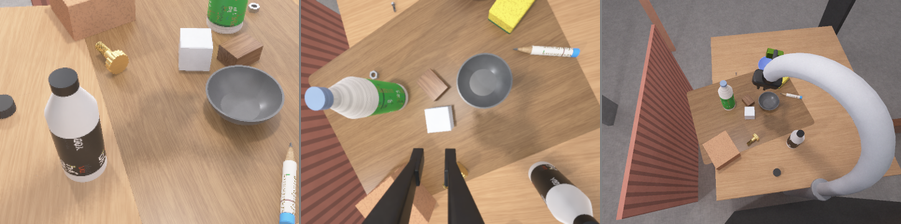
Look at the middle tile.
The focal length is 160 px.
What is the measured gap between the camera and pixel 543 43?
0.347 m

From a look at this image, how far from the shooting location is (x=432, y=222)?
16.88 inches

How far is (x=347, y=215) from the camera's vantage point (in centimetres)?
64.6

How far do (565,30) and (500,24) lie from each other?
0.133m

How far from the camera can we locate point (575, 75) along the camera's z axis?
1.129 ft

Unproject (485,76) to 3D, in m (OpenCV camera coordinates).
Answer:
(0.077, -0.080, 0.368)

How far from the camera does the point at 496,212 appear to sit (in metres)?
0.400

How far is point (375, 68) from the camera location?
41.0 centimetres

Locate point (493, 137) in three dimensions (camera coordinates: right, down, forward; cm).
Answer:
(10.0, 5.8, 38.2)

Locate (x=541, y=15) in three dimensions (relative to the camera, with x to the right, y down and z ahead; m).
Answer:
(0.189, -0.201, 0.343)

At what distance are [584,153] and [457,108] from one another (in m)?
0.290

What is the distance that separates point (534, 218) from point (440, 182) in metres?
0.234

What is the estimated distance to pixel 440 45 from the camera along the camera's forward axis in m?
0.380

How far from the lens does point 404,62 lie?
397mm

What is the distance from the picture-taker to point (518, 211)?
391 mm

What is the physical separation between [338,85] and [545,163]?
417 mm
